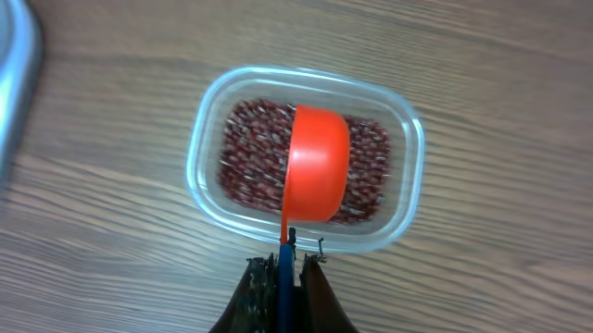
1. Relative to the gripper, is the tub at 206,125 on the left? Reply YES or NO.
YES
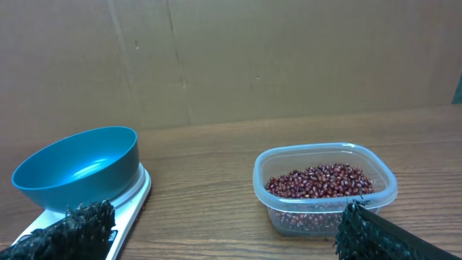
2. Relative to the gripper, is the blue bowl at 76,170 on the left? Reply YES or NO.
YES
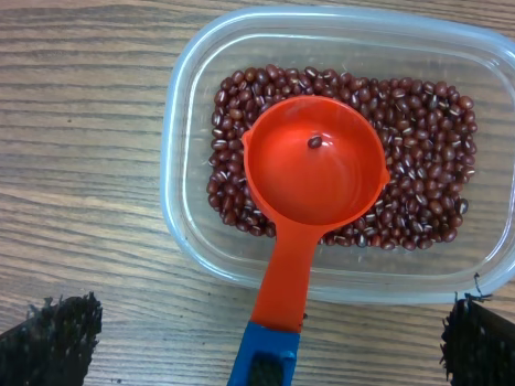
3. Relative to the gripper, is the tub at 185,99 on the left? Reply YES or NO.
YES
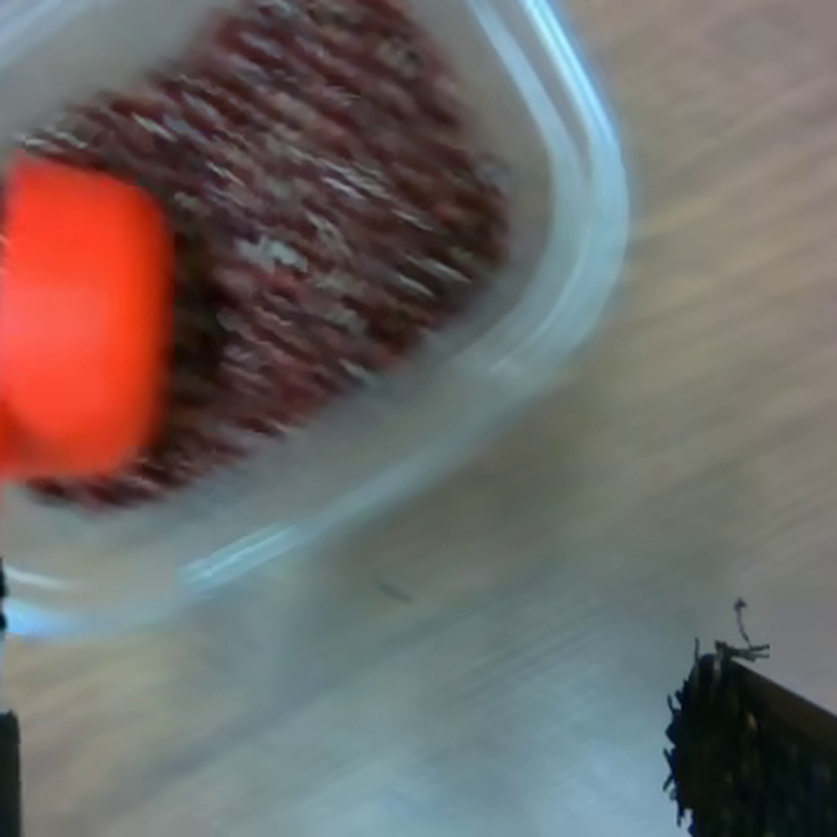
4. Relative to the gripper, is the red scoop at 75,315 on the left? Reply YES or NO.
YES
